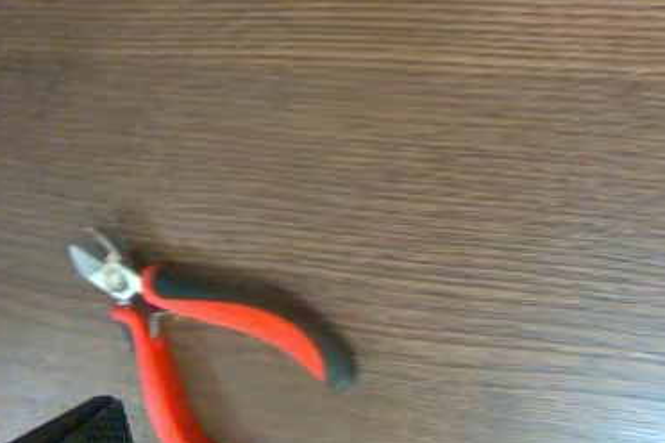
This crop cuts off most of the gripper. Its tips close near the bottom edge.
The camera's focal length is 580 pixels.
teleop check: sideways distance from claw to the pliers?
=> 8.8 cm left
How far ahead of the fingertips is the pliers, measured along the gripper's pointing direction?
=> 9.9 cm
